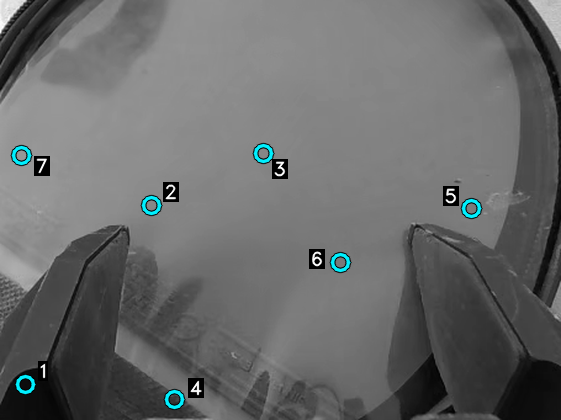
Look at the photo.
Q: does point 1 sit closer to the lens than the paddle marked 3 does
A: Yes.
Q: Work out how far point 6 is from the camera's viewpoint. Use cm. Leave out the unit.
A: 13.3
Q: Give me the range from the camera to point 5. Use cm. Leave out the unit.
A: 13.9
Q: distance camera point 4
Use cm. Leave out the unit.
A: 11.8
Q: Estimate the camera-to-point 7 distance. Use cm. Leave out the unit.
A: 14.1
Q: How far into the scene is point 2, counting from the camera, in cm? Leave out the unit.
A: 13.7
